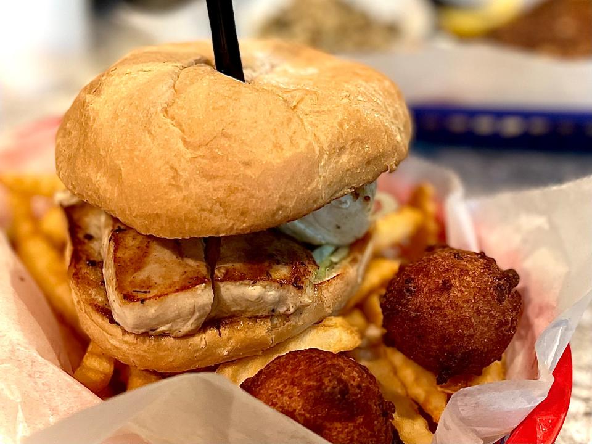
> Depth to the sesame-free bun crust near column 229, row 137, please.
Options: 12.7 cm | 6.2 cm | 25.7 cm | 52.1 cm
25.7 cm
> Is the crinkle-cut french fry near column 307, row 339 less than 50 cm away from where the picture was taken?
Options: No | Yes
Yes
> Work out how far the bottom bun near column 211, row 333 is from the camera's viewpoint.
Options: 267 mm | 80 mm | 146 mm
267 mm
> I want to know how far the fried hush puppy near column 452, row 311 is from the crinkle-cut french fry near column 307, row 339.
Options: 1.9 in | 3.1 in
1.9 in
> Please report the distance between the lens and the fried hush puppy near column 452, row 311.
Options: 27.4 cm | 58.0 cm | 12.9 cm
27.4 cm
